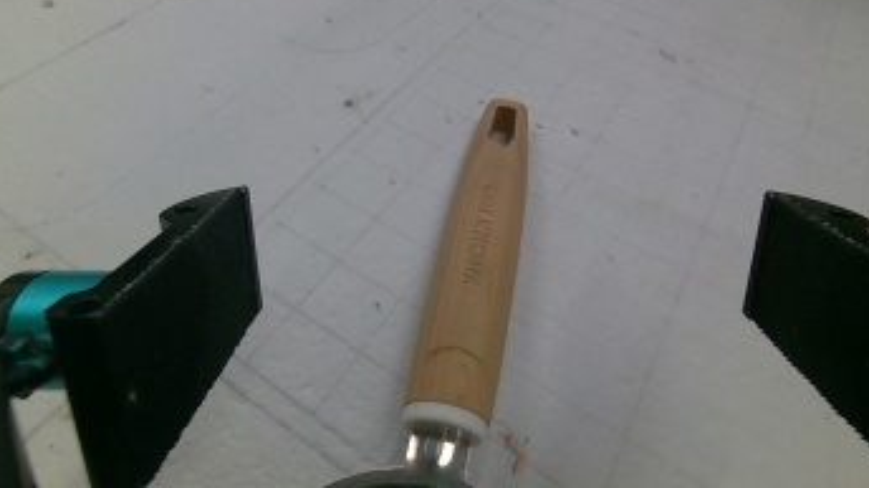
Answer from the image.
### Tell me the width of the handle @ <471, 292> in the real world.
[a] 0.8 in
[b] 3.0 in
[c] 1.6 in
[a]

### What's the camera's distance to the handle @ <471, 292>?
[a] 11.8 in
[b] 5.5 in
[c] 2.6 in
[b]

